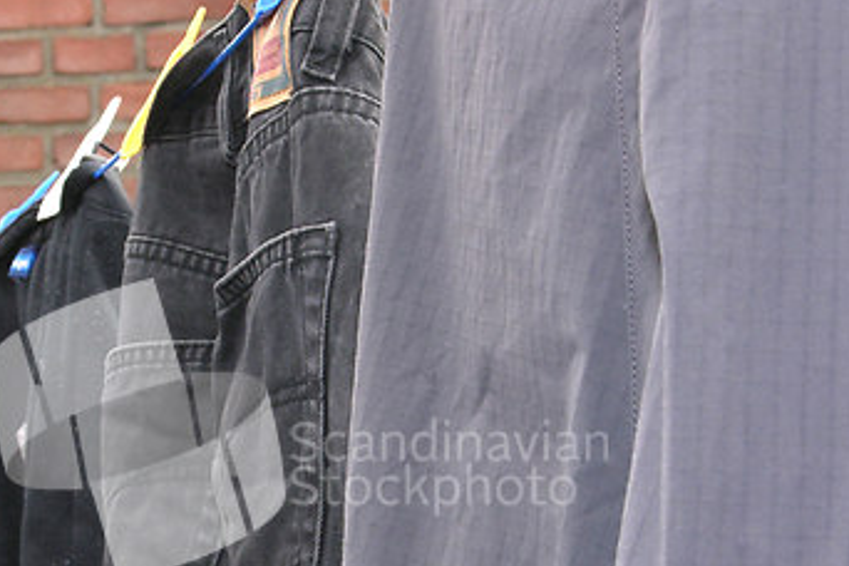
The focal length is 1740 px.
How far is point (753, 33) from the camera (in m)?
0.607
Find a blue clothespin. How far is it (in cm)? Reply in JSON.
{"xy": [1, 227], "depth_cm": 101.3}
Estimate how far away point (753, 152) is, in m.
0.606
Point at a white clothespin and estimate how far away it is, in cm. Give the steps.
Position in the image: (78, 160)
Endpoints: (38, 219), (120, 98)
Size in the image = sqrt((120 - 38)^2 + (219 - 98)^2) = 146 px
Real size: about 8.1 cm
Distance from the camera = focal length * real size / size in the image = 1740 * 8.1 / 146 = 96.5 cm
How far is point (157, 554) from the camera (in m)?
0.831
